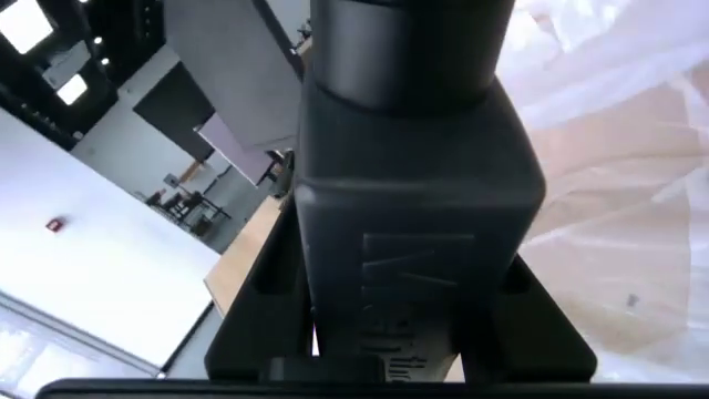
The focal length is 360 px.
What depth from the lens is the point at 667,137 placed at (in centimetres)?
23.0

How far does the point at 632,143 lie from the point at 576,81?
0.078 meters

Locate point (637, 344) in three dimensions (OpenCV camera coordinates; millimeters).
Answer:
(144, 73, 182)

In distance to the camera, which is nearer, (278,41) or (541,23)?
(541,23)

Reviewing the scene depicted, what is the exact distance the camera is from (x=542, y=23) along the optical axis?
0.217 metres

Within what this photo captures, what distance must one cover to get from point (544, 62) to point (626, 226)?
0.118 metres

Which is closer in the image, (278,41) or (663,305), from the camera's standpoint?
(663,305)

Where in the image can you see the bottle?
(410, 222)

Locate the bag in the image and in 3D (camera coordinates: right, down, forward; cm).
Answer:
(620,222), at (17.3, 1.4, 23.3)

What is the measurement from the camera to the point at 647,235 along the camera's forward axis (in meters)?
0.220

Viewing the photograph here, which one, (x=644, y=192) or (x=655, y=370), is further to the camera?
(x=644, y=192)

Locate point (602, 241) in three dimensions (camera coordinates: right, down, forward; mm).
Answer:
(161, 27, 233)

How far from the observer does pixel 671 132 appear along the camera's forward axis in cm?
22.8

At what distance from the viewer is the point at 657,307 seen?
192 millimetres

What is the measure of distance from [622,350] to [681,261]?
0.066m

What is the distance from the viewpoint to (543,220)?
0.260 m

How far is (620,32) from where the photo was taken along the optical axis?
194 millimetres

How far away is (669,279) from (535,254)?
0.071 m

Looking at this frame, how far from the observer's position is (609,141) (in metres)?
0.241
